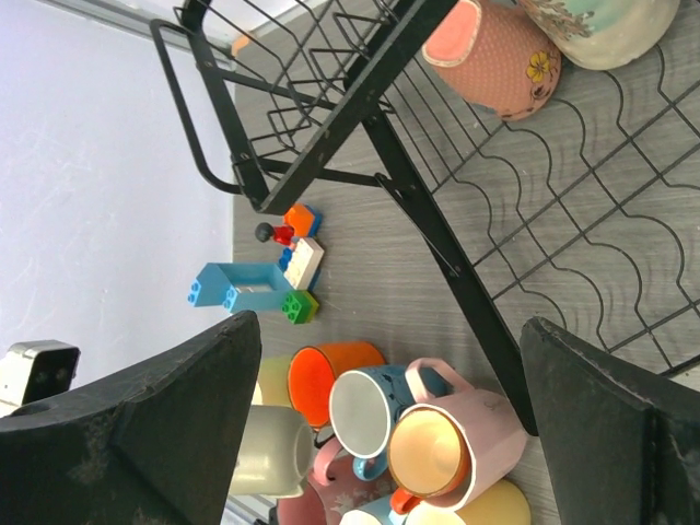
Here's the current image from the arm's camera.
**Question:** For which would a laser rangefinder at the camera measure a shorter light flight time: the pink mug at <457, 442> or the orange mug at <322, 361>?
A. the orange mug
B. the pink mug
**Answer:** B.

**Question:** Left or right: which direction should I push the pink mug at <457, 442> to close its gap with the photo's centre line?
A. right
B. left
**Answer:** B.

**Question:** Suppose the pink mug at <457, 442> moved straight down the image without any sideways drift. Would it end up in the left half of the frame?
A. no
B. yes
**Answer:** A.

